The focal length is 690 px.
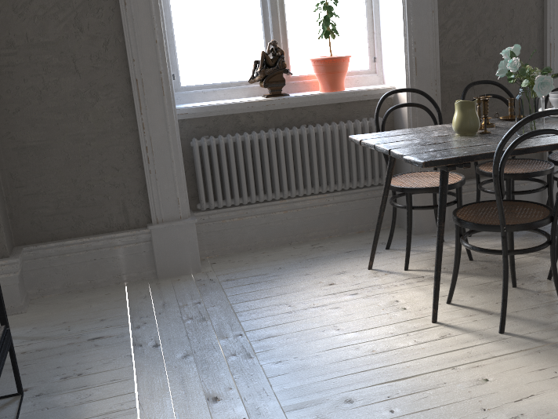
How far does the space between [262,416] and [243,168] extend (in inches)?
76.5

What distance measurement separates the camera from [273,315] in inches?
128

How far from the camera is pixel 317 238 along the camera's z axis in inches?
172

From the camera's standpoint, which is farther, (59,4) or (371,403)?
(59,4)

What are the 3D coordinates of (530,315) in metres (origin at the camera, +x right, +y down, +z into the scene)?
(1.10, 0.46, 2.94)

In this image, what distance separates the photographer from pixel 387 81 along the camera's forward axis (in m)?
4.36

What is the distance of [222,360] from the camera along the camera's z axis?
2.85 meters

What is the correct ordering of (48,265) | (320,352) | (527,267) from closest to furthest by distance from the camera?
(320,352) < (527,267) < (48,265)

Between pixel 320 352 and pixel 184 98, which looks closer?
pixel 320 352

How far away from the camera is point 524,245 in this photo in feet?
12.6

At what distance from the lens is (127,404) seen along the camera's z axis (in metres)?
2.59

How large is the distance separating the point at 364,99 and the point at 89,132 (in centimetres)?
161

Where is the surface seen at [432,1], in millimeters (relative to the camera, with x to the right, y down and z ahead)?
(888, -1209, 3976)

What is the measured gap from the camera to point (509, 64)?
3.05m

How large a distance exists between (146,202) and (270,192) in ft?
2.38

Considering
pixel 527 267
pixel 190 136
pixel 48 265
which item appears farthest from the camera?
pixel 190 136

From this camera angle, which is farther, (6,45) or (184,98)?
(184,98)

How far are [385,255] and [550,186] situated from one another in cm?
101

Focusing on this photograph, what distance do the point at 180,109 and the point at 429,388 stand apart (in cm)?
223

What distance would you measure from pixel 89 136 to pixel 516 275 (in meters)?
2.31

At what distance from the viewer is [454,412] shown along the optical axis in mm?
2272

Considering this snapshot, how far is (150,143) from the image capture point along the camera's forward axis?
12.4ft

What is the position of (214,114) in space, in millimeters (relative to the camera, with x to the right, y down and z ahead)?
(-368, -547, 4060)
